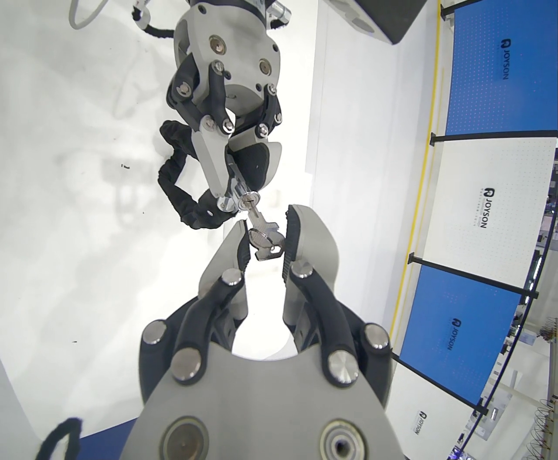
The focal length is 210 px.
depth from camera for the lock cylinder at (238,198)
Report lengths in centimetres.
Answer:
15.6cm
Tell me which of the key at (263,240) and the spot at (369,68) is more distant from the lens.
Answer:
the spot at (369,68)
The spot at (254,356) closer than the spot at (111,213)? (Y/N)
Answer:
N
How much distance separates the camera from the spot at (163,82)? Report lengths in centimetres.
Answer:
33.2cm
